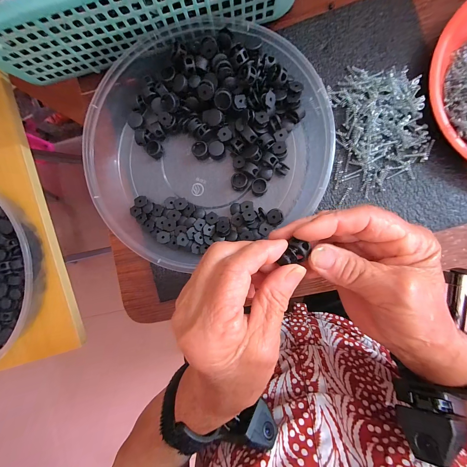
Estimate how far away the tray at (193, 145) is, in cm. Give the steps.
Endpoints: (191, 20), (191, 273)
True size ≈ 25.8 cm
Size in pixels = 273 − 20 = 253 px
Focal length ≈ 220 px
Depth = focal length × true size ÷ size in pixels = 220 × 25.8 ÷ 253 = 22.4 cm
